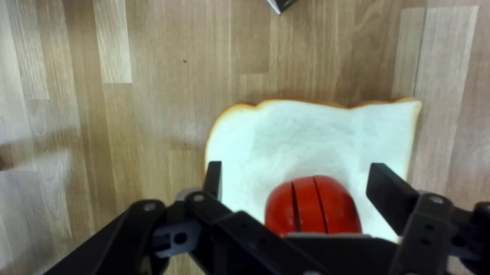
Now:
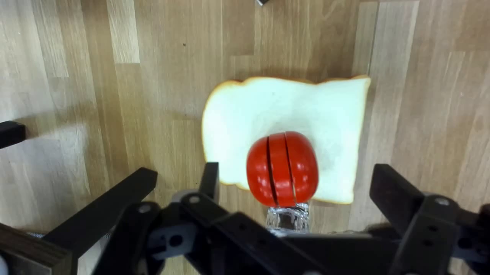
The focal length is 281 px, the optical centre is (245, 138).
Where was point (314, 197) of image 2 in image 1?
hidden
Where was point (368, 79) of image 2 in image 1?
[418, 103]
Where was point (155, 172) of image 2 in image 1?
hidden
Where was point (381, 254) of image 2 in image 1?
on the gripper
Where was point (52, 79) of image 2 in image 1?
[30, 102]
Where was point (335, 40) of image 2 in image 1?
[371, 55]
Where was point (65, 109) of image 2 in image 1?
[45, 137]
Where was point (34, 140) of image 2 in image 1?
[8, 172]
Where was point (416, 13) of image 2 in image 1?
[475, 21]
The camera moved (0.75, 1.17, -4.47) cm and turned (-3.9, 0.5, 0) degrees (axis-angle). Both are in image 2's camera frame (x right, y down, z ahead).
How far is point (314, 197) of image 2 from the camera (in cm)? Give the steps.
Match in image 1: hidden, so can't triangulate
Estimated depth ~ 23.5 cm
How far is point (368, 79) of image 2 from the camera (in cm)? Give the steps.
Match in image 1: (418, 103)
Lens distortion: small
Without the rotation = (418, 103) rotated by (3.9, -0.5, 0) degrees = (416, 84)
Disparity in x = 416 - 368 = 48 px
Pixels from centre = 416 - 245 = 171 px
Depth = (focal length * move right - pixels from centre * move ahead) / disparity = (281 * 0.75 - 171 * (-4.47)) / 48 = (210.75 - (-764.37)) / 48 = 975.12 / 48 = 20.3 cm
